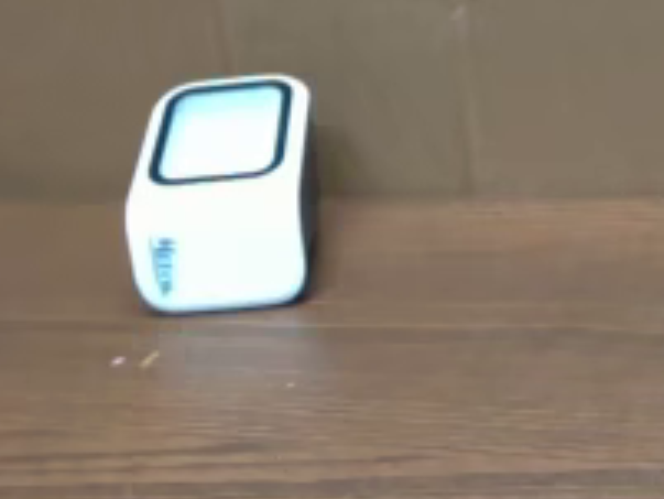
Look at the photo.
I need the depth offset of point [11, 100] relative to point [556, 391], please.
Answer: 12.0 in.
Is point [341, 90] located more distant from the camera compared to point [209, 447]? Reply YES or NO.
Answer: YES.
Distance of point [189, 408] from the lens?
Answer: 19.1 in.
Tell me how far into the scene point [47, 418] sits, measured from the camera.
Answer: 19.5 in.
